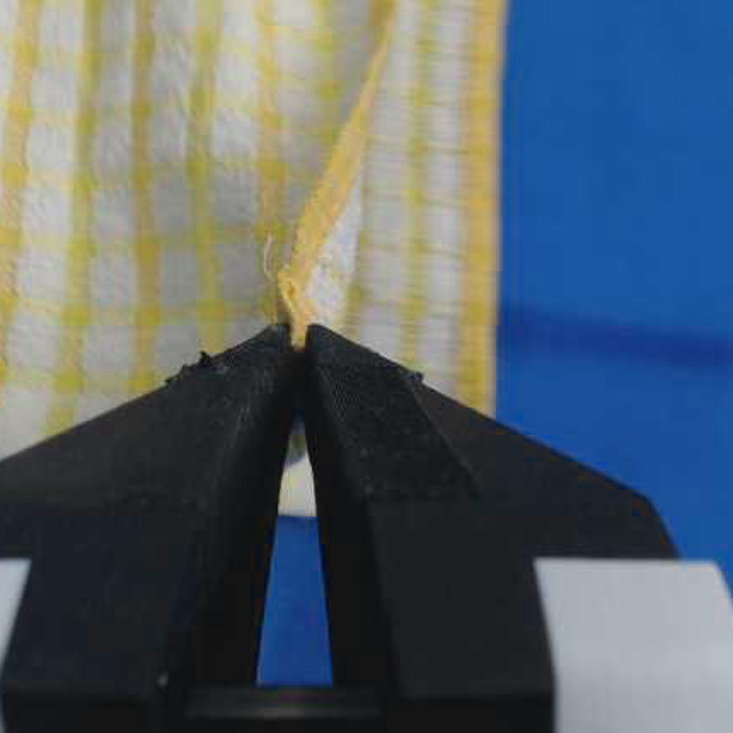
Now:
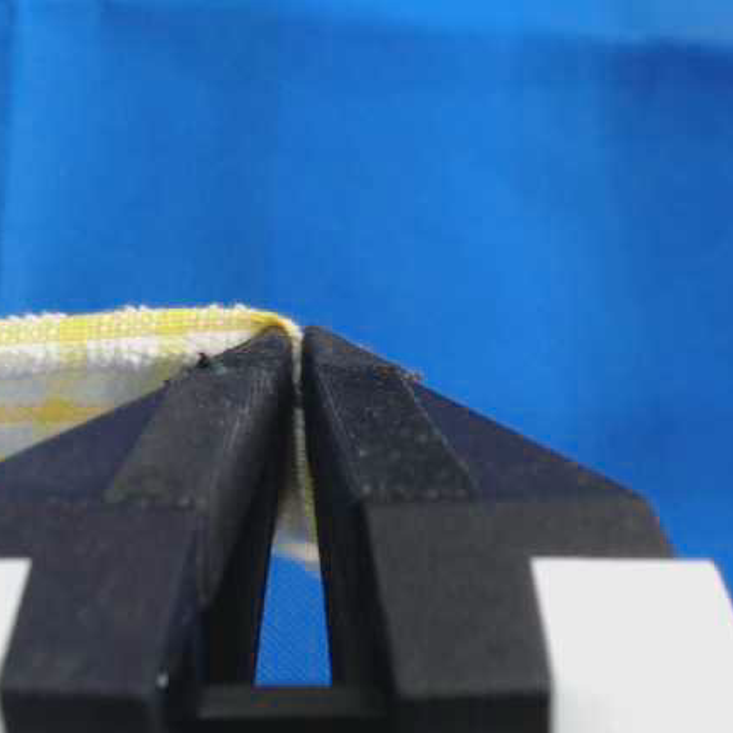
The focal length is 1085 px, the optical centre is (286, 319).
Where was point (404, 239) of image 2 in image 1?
out of view
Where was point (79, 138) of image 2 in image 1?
out of view
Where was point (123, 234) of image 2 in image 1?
out of view
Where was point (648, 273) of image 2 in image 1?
out of view
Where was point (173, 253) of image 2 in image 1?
out of view
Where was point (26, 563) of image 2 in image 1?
on the gripper
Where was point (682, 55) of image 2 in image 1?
out of view
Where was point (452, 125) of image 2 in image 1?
out of view
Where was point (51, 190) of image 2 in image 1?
out of view
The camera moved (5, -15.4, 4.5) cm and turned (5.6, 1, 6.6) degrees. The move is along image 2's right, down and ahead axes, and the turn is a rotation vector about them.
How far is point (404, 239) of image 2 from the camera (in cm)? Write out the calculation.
Match in image 1: out of view, so can't triangulate
Depth by eye ≈ 29.0 cm
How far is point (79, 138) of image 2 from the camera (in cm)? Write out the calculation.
Match in image 1: out of view, so can't triangulate
Depth by eye ≈ 28.3 cm
